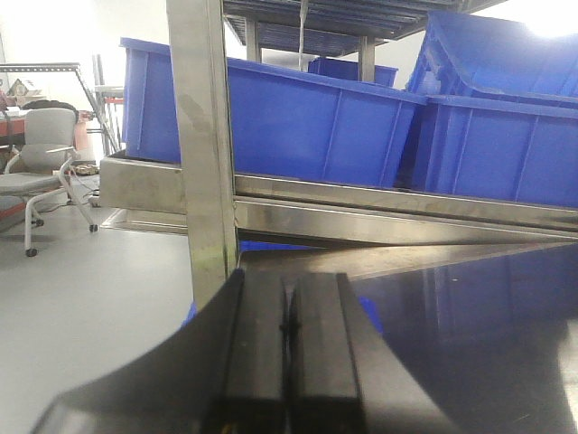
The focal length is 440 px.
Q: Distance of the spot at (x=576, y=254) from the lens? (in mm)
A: 588 mm
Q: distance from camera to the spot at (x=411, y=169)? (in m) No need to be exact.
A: 0.77 m
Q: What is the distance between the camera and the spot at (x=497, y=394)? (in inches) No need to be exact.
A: 13 in
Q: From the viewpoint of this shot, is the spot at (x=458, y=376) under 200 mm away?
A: no
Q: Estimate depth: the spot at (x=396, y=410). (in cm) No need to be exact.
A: 7 cm
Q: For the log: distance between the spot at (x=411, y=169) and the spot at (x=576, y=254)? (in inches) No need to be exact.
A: 11 in
